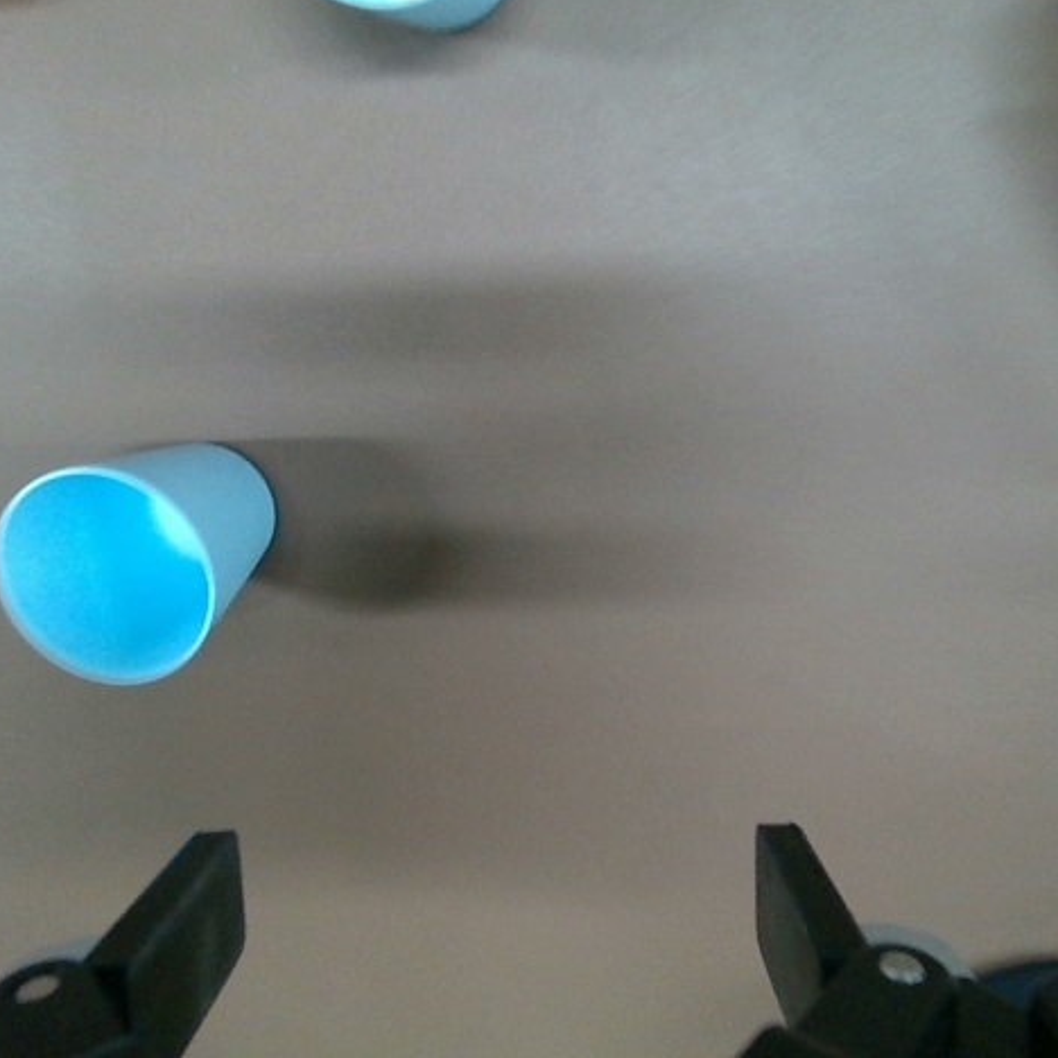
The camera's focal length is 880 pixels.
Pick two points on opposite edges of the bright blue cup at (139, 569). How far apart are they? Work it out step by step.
Physical span ~ 7.5 cm
Edge pixels: (116, 460), (163, 674)
Apparent span = sqrt((163 - 116)**2 + (674 - 460)**2) = 219 px
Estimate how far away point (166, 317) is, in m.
0.338
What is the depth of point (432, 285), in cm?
32.5
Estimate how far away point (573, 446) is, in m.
0.341
